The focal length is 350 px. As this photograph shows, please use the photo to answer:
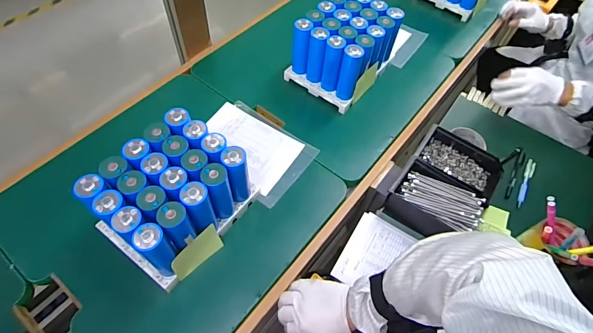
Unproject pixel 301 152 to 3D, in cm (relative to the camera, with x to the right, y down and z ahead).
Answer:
(1.1, -3.1, 73.8)

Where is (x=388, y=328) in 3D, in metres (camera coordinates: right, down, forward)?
(0.134, 0.236, 0.507)

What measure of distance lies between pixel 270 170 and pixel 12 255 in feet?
1.54

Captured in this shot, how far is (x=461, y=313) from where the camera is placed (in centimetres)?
33.7

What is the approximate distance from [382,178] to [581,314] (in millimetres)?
456

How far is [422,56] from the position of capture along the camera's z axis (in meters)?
0.94

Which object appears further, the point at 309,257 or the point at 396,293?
the point at 309,257

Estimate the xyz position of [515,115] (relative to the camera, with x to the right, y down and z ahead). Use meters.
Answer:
(0.668, -0.155, 1.065)

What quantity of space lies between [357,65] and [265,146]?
0.26m

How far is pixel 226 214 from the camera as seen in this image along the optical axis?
0.62 meters

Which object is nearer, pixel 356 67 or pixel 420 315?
pixel 420 315

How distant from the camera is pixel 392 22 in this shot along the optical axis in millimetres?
764

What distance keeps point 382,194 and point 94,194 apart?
509 mm

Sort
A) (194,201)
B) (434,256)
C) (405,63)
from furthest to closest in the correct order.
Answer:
(405,63) → (194,201) → (434,256)

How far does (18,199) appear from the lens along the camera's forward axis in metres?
0.64

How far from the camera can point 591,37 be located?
892 mm

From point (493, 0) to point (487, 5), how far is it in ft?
0.15

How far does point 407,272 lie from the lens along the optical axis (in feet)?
1.46

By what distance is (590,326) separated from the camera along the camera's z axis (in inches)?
10.92

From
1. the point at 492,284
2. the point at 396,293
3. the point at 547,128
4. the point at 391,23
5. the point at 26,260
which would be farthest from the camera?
the point at 547,128

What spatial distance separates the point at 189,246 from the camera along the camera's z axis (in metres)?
0.55

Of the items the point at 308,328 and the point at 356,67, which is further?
the point at 356,67

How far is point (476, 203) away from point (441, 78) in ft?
1.25
